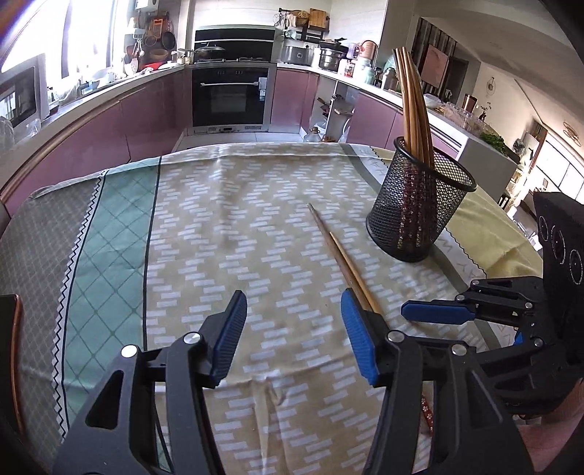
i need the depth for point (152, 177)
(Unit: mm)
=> 230 millimetres
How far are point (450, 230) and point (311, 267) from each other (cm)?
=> 21.8 centimetres
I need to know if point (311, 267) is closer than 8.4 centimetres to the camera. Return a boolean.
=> false
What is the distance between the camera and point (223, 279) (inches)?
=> 6.5 inches
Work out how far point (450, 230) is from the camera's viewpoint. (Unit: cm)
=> 25.8 centimetres
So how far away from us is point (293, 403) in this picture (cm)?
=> 10.9 centimetres
